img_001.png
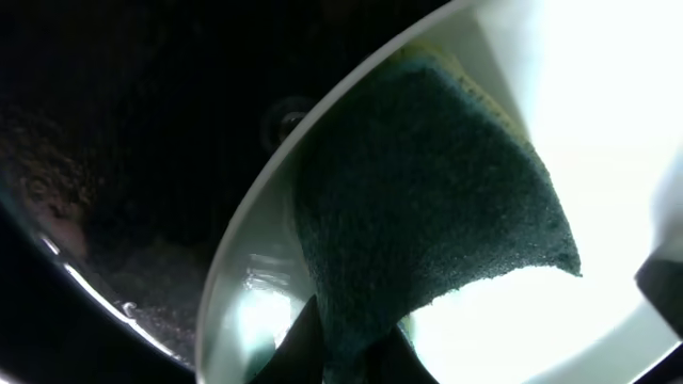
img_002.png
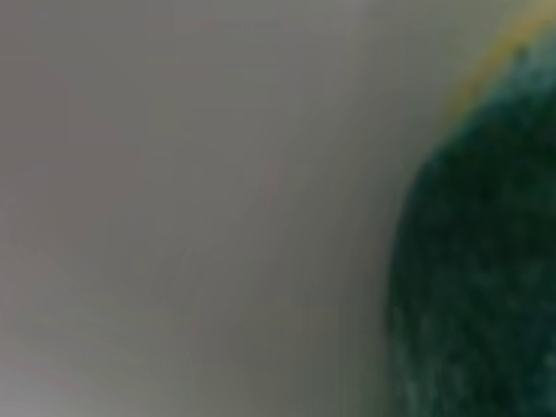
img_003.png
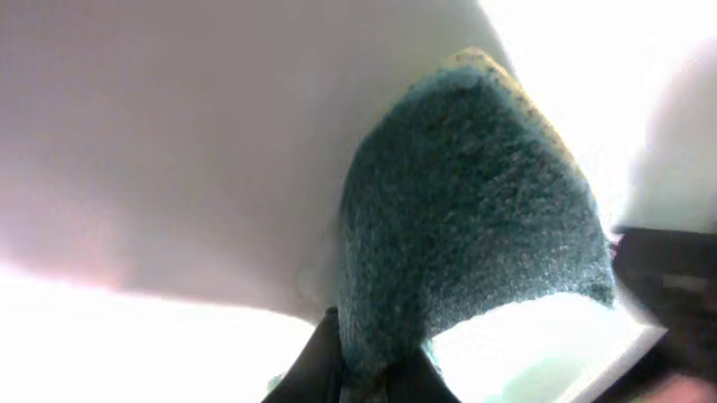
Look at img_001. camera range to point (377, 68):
3.1 in.
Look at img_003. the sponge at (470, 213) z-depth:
3.2 in.
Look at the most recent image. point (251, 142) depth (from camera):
2.8 in.
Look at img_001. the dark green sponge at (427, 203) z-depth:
3.2 in.
